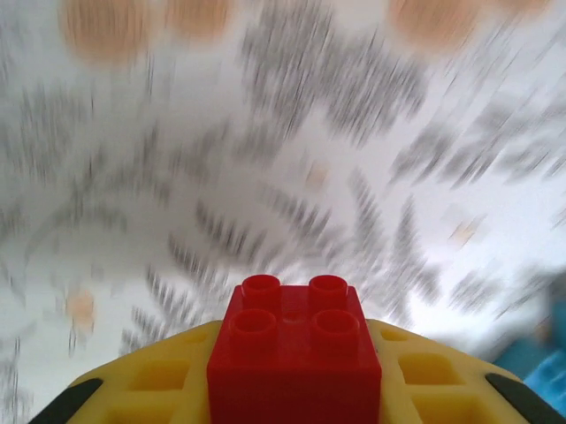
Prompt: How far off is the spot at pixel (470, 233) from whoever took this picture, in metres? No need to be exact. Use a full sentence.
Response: The spot at pixel (470, 233) appears at a camera distance of 0.16 metres.

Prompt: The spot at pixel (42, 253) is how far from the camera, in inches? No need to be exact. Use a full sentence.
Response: Along the camera's viewing axis, the spot at pixel (42, 253) is 6 inches out.

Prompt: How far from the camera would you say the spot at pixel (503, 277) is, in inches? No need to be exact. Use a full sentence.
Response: The estimated depth of the spot at pixel (503, 277) from the camera is 6 inches.

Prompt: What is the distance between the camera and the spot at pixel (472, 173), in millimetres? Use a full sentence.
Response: The range from the camera to the spot at pixel (472, 173) is 159 millimetres.

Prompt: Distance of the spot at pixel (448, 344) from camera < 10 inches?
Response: yes

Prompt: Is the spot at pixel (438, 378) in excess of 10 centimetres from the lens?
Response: no

